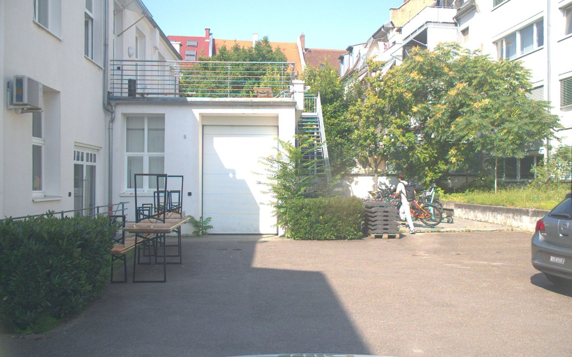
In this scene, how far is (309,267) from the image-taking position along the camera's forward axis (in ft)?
28.2

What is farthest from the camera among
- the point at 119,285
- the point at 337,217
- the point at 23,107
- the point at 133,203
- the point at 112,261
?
the point at 133,203

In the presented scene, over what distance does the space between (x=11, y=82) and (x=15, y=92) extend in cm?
25

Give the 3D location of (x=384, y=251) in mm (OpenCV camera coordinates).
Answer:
(2164, 1666, 11063)

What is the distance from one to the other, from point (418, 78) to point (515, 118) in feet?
14.4

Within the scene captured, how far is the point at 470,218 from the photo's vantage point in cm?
1829

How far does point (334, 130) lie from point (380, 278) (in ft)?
61.5

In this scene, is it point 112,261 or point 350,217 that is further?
point 350,217

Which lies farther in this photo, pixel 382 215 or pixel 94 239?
pixel 382 215

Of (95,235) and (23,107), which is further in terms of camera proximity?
(23,107)

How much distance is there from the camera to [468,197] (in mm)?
19819

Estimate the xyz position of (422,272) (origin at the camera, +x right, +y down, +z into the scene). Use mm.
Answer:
(2296, 1604, 8378)

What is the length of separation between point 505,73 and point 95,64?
54.7 ft

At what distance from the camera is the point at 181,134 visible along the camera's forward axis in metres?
14.7

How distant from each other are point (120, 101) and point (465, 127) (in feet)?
43.3

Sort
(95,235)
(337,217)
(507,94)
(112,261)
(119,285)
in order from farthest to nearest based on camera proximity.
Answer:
(507,94) → (337,217) → (119,285) → (112,261) → (95,235)

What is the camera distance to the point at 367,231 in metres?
14.4

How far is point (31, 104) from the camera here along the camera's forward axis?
30.2 feet

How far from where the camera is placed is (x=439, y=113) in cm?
2097

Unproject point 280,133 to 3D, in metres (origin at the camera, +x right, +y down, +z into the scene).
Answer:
(-0.31, -1.24, 14.89)

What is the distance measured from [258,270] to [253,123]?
7936 millimetres

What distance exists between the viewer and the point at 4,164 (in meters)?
8.80

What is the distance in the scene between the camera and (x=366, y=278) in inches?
302
